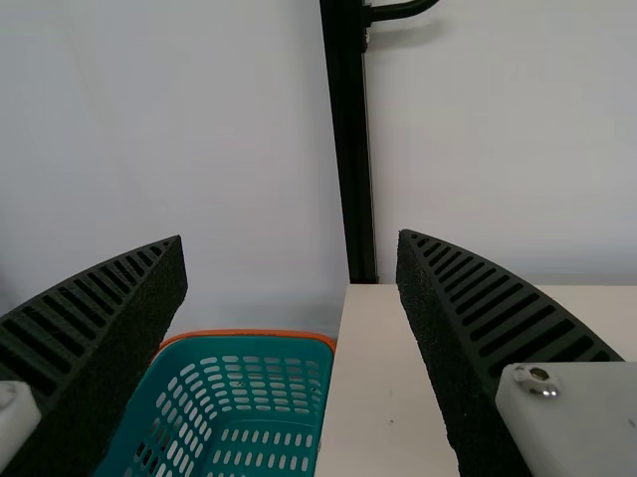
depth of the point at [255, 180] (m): 0.586
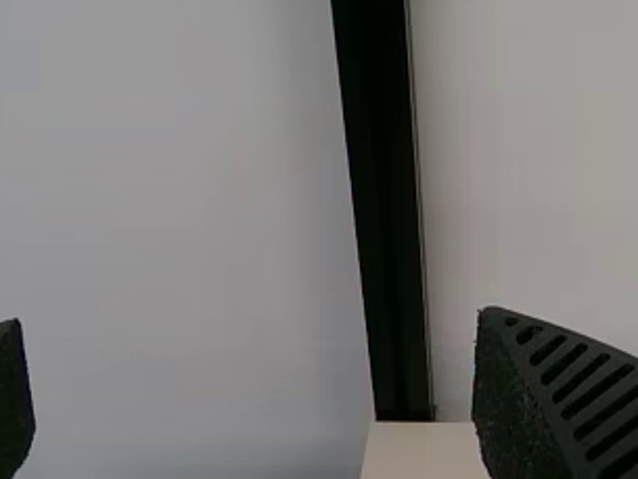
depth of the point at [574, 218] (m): 0.559
